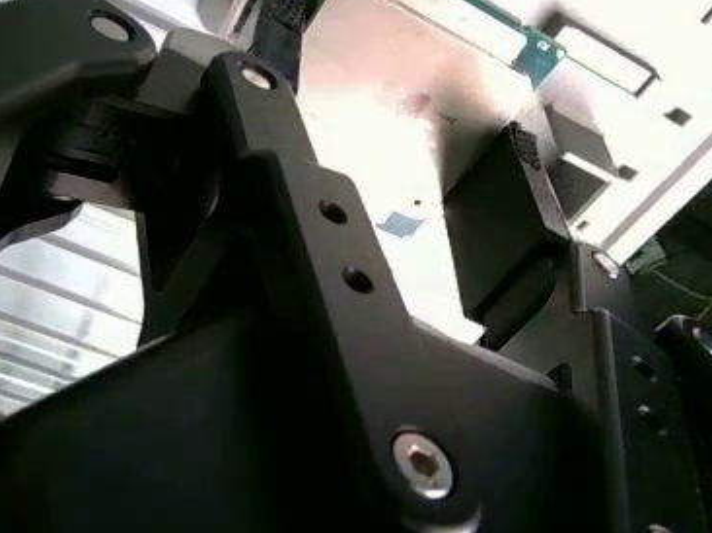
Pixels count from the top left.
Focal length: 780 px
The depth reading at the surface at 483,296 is 14 cm.
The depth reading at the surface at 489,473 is 8 cm.
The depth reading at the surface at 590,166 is 36 cm.
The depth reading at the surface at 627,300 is 12 cm.
